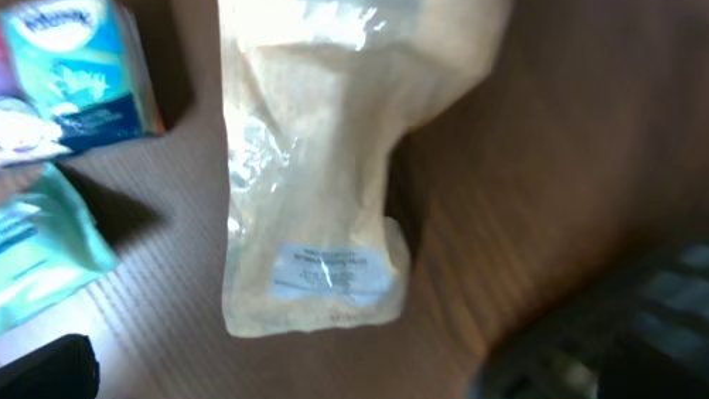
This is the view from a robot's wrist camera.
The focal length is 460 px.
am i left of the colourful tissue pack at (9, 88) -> Nope
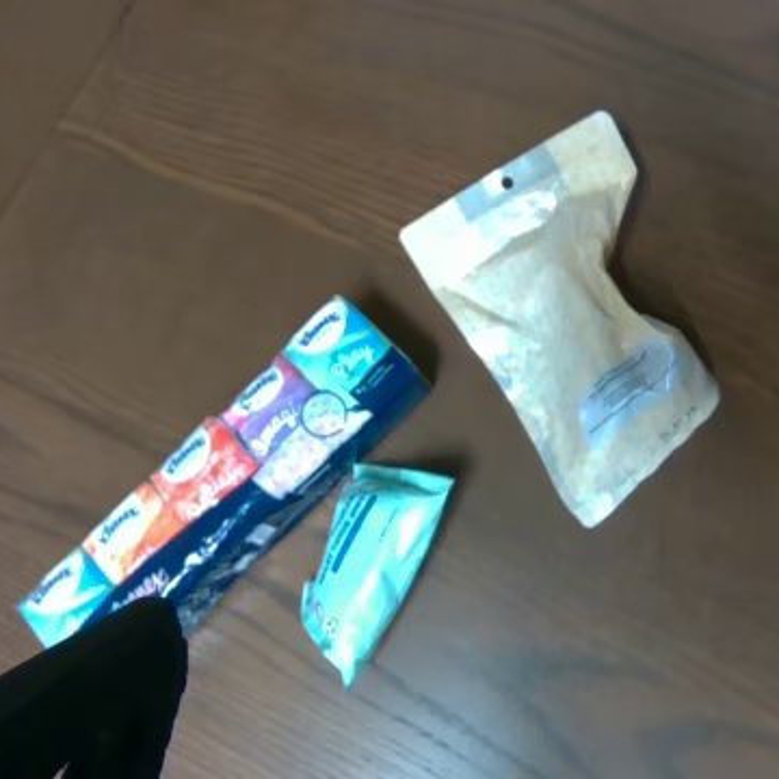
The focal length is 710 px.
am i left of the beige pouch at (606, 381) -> Yep
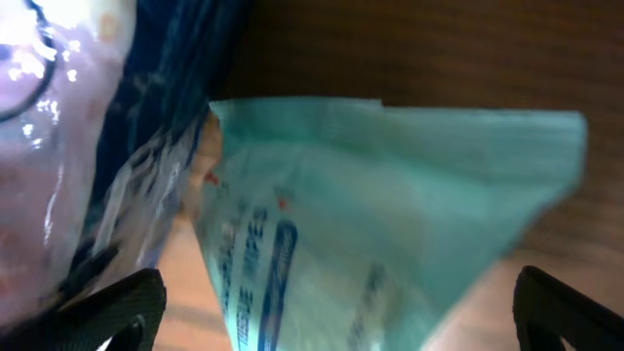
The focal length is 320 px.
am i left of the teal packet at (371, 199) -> Yep
